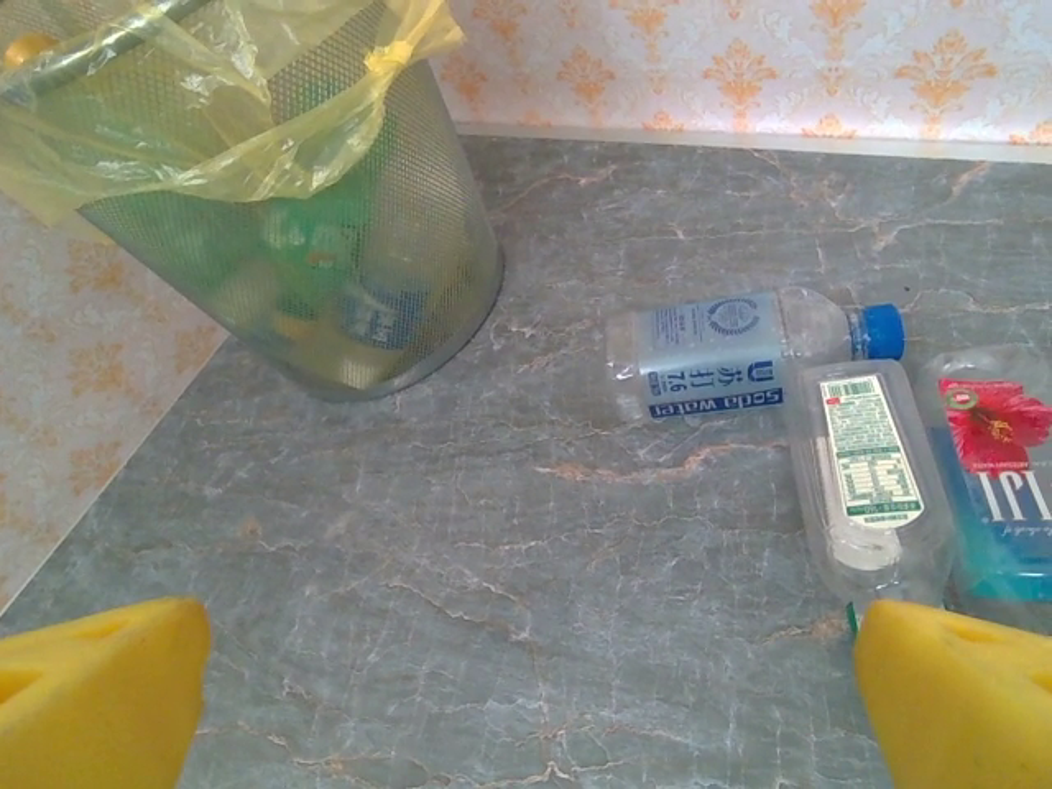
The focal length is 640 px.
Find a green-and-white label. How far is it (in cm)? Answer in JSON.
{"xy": [872, 464], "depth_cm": 28.8}
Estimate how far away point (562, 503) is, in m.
0.392
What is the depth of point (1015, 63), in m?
0.420
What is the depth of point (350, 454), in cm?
46.7
